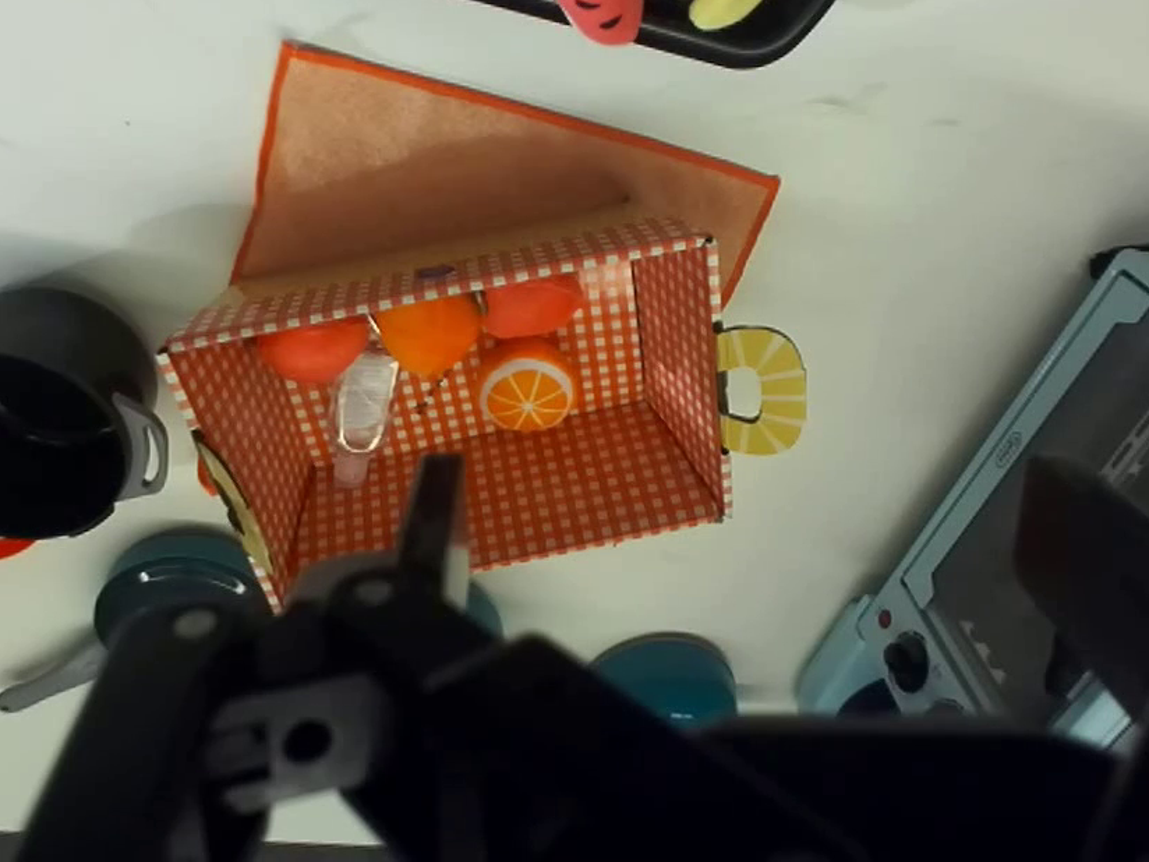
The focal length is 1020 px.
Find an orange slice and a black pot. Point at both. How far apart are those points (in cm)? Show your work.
Orange slice: at (529, 371), depth ~ 56.0 cm
Black pot: at (14, 427), depth ~ 57.9 cm
Difference across the image ~ 29.3 cm
Depth difference = 57.9 - 56.0 = 1.9 cm
Straight-line distance = sqrt(difference across the image**2 + depth difference**2) = sqrt(29.3**2 + 1.9**2) = 29.4 cm
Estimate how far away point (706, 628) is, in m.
0.765
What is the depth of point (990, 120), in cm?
56.7
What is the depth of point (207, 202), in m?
0.534
